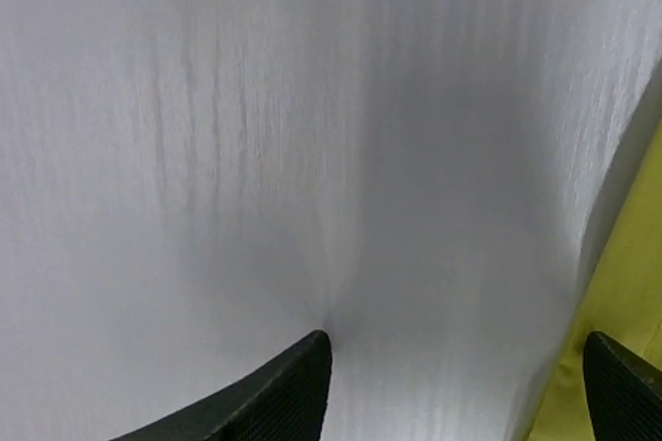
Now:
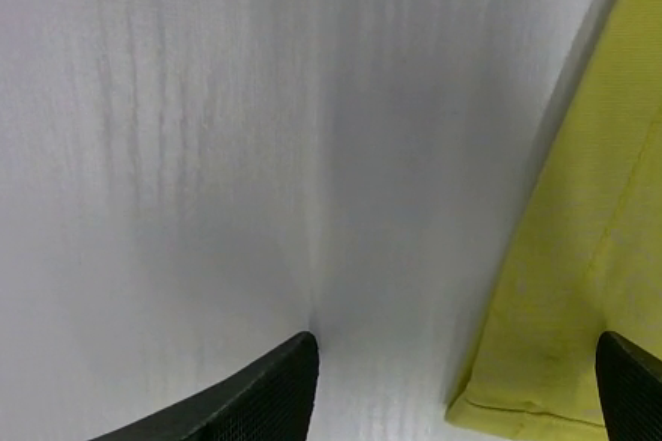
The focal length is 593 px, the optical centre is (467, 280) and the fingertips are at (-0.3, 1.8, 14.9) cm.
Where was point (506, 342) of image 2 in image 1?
[570, 397]
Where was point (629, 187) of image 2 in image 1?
out of view
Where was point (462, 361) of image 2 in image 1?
[528, 411]
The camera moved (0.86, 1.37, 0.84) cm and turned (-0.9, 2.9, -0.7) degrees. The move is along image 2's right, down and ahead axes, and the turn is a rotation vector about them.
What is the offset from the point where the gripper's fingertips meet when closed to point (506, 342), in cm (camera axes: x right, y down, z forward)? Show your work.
Match in image 1: (570, 397)
Lens distortion: small
With the camera's turn undone = (570, 397) rotated by (0.9, -2.9, 0.7) degrees = (538, 388)
Shift in y = 388 - 342 = 46 px
Pixels from centre = 388 - 280 = 108 px
Depth = (focal length * move down - pixels from centre * move ahead) / shift = (593 * 1.37 - 108 * 0.84) / 46 = (812.41 - 90.72) / 46 = 721.69 / 46 = 15.7 cm
Right of the camera = (x - centre x) * depth / focal length = (506 - 467) * 15.7 / 593 = 1.0 cm
Down from the camera = (y - centre y) * depth / focal length = (342 - 280) * 15.7 / 593 = 1.6 cm
From the fingertips = (right, down, depth) - fingertips = (1.0, 1.6, 15.7) - (-0.3, 1.8, 14.9) = (1.3, -0.2, 0.8) cm
Is that point where the fingertips would close? maybe
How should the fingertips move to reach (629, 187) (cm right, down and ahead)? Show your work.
Match in image 1: out of view, so can't triangulate
Depth: about 13.2 cm
Right of the camera = (x - centre x) * depth / focal length = (629 - 467) * 13.2 / 593 = 3.6 cm
Down from the camera = (y - centre y) * depth / focal length = (187 - 280) * 13.2 / 593 = -2.1 cm
From the fingertips = (right, down, depth) - fingertips = (3.6, -2.1, 13.2) - (-0.3, 1.8, 14.9) = (3.9, -3.9, -1.7) cm
Is that point where the fingertips would close? no
